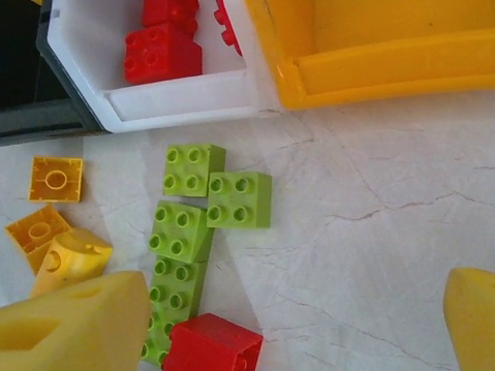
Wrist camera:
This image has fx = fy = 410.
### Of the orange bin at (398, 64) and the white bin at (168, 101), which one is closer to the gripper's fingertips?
The orange bin

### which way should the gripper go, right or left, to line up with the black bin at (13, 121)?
Left

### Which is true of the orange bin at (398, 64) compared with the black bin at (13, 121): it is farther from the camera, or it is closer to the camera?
Closer

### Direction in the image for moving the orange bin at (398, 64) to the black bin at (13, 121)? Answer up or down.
Down

